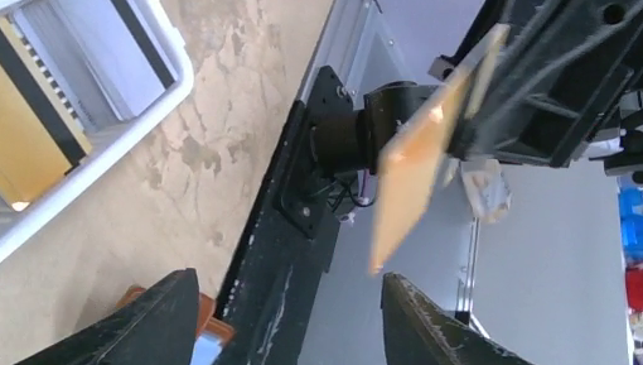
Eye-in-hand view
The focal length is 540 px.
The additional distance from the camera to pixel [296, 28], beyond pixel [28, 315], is 29.4 centimetres.
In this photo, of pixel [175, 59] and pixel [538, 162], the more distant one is pixel [175, 59].
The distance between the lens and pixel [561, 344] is 243.2 centimetres.
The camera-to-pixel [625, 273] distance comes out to 254.1 centimetres.
